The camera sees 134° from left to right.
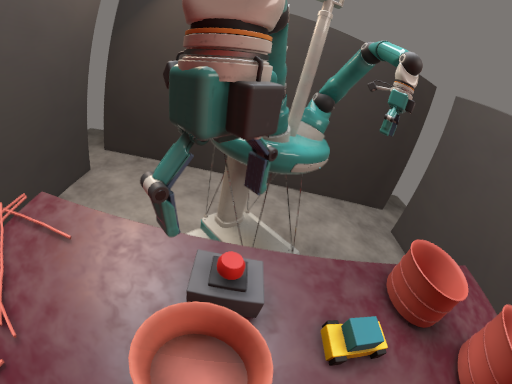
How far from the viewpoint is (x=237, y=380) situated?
185mm

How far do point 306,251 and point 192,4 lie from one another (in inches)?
62.68

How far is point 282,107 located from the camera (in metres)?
0.664

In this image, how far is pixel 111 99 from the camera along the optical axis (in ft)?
5.865

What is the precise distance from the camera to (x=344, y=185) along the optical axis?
2317mm

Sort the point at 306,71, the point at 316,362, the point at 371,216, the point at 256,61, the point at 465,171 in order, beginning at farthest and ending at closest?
1. the point at 371,216
2. the point at 465,171
3. the point at 306,71
4. the point at 316,362
5. the point at 256,61

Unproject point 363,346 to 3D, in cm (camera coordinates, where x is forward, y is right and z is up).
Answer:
(21.5, 14.4, -20.6)

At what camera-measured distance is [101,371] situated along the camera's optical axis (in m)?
0.143

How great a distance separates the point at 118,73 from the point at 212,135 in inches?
91.96

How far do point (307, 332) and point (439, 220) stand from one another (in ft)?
6.320

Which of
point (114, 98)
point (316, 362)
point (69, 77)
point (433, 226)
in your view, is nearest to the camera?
point (316, 362)

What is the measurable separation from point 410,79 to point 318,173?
1.826m

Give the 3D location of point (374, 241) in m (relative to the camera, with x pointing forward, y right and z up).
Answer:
(1.842, 1.135, -0.474)

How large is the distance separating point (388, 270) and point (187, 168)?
2062 mm

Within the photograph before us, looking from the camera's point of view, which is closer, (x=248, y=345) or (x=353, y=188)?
(x=248, y=345)

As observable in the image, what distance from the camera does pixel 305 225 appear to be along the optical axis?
1815 mm

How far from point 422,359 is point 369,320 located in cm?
17.2

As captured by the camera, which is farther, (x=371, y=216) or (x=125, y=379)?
(x=371, y=216)

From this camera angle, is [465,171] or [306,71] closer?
[306,71]

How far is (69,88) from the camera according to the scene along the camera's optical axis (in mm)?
1081

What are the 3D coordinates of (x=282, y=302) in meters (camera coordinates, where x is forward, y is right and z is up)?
(0.308, 0.041, -0.172)

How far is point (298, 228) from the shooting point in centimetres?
175.5

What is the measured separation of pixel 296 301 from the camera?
0.314 m
